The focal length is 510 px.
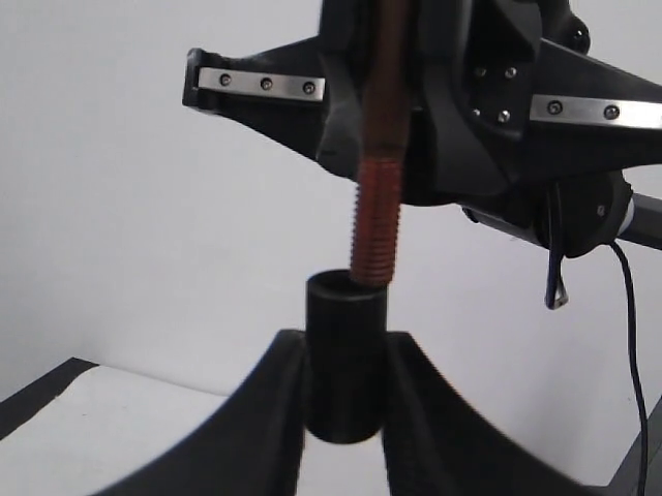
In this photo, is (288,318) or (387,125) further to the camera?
(288,318)

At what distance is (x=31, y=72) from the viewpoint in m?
0.643

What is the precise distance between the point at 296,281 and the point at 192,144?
0.214 meters

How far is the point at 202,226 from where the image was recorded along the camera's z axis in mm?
658

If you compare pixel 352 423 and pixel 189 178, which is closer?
pixel 352 423

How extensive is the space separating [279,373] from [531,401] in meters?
0.625

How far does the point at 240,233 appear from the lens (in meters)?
0.651

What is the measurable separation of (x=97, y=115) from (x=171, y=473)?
66.2 centimetres

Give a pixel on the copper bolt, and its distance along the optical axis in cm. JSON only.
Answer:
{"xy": [378, 221], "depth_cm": 10.0}

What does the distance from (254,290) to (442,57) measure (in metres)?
0.599

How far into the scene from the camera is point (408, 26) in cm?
9.6

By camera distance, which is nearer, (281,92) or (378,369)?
(378,369)

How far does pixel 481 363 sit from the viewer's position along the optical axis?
2.067 feet

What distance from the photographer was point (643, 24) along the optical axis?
506 millimetres

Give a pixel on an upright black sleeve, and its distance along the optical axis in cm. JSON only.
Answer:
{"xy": [343, 357], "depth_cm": 9.9}

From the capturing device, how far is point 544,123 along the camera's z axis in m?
0.147

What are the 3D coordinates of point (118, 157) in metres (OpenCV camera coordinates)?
(-0.272, -0.087, 0.654)

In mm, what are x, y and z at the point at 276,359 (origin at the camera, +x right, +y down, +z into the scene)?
(-11, 26, 99)

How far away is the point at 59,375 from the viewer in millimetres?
748
